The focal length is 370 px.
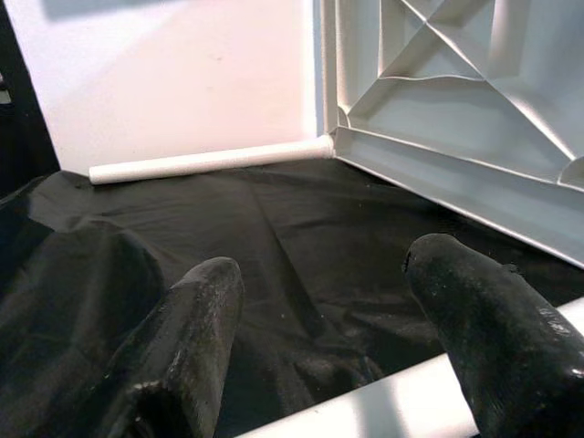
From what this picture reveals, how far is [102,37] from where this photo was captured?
457 mm

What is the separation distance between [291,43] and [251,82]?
0.249 feet

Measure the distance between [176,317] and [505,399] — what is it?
60mm

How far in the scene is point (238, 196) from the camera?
1.587ft

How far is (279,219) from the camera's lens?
42.8cm

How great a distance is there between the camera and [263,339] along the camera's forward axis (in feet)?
0.794

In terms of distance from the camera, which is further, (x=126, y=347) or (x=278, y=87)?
(x=278, y=87)

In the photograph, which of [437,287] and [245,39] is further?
[245,39]

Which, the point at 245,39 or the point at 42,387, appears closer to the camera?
the point at 42,387

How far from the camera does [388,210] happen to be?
43.5 cm

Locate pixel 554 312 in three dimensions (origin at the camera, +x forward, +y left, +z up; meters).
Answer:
(0.066, -0.046, -0.017)

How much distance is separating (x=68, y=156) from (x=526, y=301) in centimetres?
54.4

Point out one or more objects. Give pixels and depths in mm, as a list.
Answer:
- leg (382,407): 156 mm

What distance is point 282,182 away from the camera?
520mm

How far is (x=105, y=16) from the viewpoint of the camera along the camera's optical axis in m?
0.451

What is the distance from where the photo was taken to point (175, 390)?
0.190ft

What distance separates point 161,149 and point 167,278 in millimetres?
261

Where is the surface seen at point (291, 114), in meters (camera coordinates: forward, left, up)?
(0.535, 0.007, 0.150)
